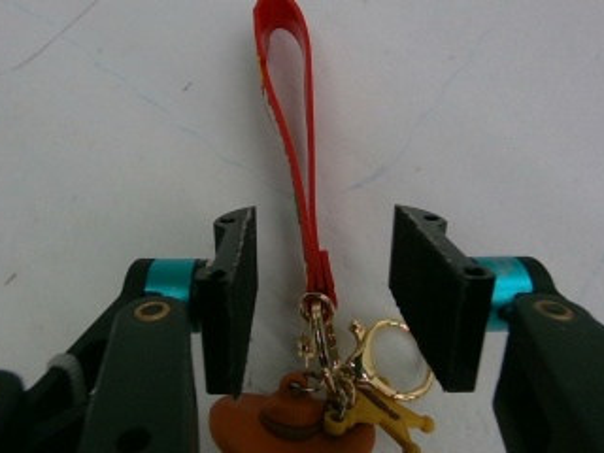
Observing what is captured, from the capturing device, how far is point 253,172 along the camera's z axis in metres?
0.138

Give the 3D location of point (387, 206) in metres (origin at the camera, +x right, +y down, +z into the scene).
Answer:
(0.028, -0.007, 0.137)

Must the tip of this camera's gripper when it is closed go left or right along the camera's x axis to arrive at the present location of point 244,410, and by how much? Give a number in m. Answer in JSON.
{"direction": "left", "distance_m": 0.017}

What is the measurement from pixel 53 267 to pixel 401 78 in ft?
0.444

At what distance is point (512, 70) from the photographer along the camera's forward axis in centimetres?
15.0

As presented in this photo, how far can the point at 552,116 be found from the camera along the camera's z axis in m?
0.146

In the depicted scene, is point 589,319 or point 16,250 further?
point 16,250

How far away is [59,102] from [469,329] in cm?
15.1

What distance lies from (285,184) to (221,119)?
0.033m

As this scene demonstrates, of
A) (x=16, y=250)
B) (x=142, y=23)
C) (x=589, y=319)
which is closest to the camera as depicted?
(x=589, y=319)

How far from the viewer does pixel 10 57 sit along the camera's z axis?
0.487 feet

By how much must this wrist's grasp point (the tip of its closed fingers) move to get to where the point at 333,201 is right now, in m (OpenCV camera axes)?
(0.007, -0.015, 0.024)

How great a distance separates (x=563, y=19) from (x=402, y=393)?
14.6 cm

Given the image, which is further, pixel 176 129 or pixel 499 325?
pixel 176 129

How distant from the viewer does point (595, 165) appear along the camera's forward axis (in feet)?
0.465

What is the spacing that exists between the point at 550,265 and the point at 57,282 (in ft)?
0.518

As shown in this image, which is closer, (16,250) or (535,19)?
(16,250)

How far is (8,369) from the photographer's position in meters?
0.122

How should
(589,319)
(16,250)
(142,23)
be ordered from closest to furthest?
(589,319), (16,250), (142,23)

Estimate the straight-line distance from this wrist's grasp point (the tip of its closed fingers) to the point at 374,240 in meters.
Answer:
0.029

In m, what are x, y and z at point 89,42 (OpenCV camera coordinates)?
(-0.080, -0.070, 0.150)

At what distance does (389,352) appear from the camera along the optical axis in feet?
0.412

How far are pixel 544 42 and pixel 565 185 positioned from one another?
55mm

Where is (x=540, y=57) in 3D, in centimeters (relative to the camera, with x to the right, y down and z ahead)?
(8.6, -6.1, 15.1)

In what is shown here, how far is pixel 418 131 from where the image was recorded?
144mm

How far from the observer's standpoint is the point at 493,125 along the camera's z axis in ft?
0.474

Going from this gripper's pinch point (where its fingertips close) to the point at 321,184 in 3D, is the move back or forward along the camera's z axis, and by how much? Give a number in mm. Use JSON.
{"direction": "forward", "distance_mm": 25}
